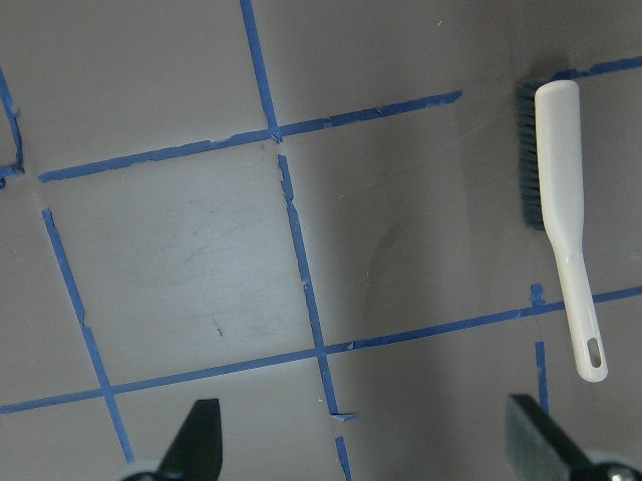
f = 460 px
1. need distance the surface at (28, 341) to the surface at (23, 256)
0.097 m
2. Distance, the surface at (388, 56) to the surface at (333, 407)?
0.382 m
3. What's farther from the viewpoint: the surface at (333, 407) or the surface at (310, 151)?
the surface at (333, 407)
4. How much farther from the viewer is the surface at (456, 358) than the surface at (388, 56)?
0.083 m
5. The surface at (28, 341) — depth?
0.501 m
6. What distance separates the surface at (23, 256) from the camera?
0.478 m
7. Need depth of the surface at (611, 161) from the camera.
0.469 m
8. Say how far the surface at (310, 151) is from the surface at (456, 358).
0.281 m
